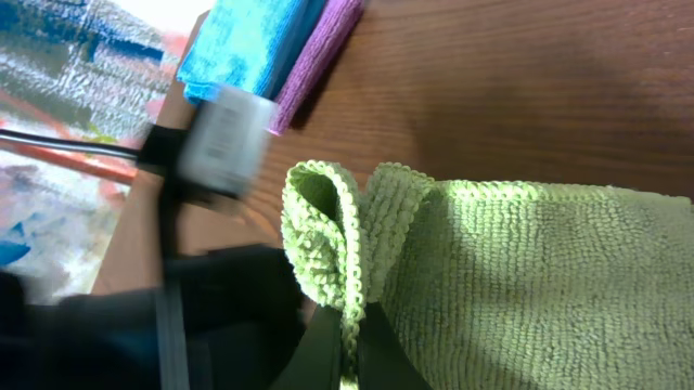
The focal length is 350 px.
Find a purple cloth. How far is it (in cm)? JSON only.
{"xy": [309, 68], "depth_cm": 30.7}
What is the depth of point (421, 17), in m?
0.267
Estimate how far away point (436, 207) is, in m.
0.125
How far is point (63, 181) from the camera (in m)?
0.786
